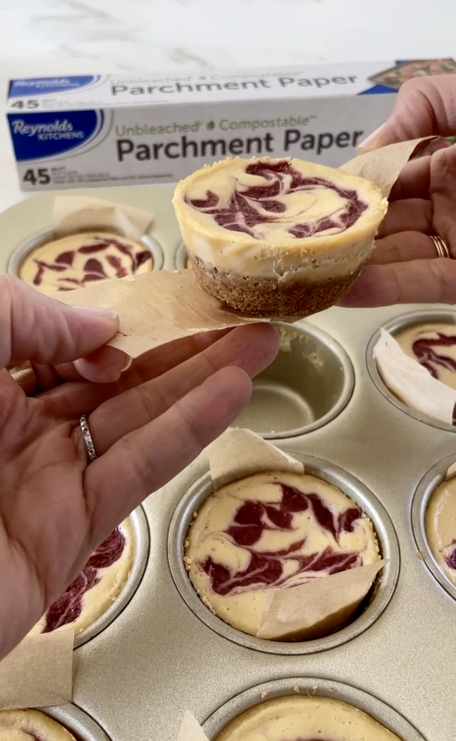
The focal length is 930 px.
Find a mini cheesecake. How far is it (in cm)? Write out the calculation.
Location: (278, 233)
Edge pixels: (180, 227), (374, 237)
Apparent size = sqrt((374 - 180)^2 + (237 - 227)^2) = 194 px
Real size ≈ 6.4 cm
Depth = focal length * real size / apparent size = 930 * 6.4 / 194 = 30.7 cm
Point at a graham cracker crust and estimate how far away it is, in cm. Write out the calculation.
Location: (271, 293)
Edge pixels: (201, 286), (346, 295)
Apparent size = sqrt((346 - 201)^2 + (295 - 286)^2) = 145 px
Real size ≈ 4.8 cm
Depth = focal length * real size / apparent size = 930 * 4.8 / 145 = 30.8 cm
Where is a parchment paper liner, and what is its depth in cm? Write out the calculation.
Location: (183, 294)
Edge pixels: (112, 341), (426, 137)
Apparent size = sqrt((426 - 112)^2 + (341 - 137)^2) = 374 px
Real size ≈ 13.2 cm
Depth = focal length * real size / apparent size = 930 * 13.2 / 374 = 32.8 cm
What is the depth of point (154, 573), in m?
0.327
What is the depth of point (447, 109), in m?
0.396
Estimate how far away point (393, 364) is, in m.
0.387
